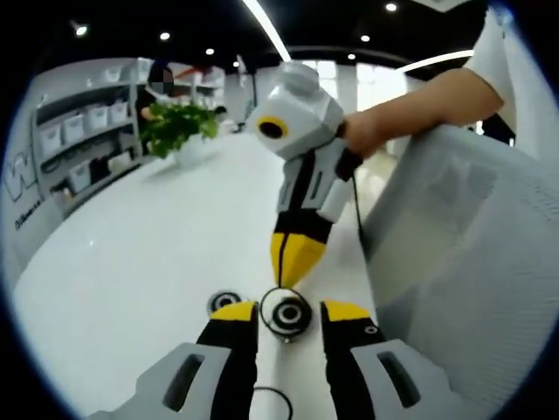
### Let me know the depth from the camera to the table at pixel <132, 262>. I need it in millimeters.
223 mm

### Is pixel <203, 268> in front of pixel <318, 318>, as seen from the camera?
No

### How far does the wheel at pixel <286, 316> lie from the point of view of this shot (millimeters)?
143 mm

